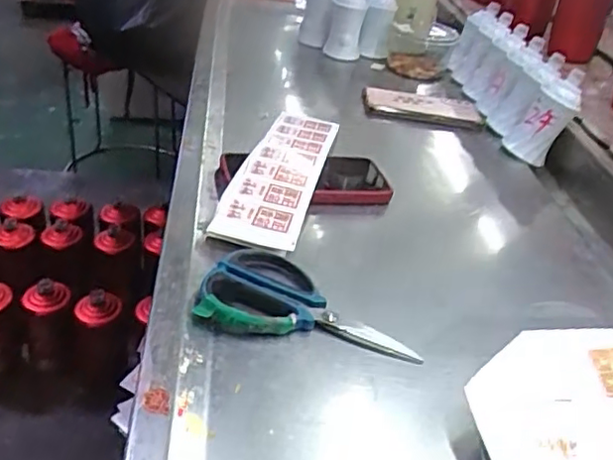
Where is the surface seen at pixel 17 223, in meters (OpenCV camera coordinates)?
(-0.554, -0.012, 1.216)

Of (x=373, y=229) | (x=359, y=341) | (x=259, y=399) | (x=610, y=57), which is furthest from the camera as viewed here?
(x=610, y=57)

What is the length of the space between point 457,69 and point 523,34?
0.486ft

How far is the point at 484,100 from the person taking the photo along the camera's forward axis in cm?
100.3

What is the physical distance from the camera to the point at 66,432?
3.535 feet

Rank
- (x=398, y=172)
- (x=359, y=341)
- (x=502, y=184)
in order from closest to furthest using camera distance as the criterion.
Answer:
(x=359, y=341), (x=502, y=184), (x=398, y=172)

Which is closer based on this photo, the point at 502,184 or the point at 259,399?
the point at 259,399

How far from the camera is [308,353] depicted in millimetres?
448

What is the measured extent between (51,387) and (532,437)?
37.34 inches

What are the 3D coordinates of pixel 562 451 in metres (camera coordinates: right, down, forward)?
(0.156, 0.135, 0.386)

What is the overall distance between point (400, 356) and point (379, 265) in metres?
0.813

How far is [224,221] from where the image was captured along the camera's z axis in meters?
0.550

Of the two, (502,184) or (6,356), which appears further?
(6,356)

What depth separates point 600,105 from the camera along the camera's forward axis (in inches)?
37.23

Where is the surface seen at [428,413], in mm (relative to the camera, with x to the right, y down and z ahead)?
(81, 123, 423)

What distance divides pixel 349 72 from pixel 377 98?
0.224 meters

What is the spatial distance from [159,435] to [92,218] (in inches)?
39.27

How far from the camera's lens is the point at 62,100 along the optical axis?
2.066 metres

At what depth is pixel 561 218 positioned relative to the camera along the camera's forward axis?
80.6 cm

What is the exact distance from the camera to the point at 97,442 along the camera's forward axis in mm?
1061

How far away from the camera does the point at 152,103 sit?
6.594 feet

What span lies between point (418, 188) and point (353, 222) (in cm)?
15.6

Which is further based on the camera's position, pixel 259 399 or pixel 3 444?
pixel 3 444
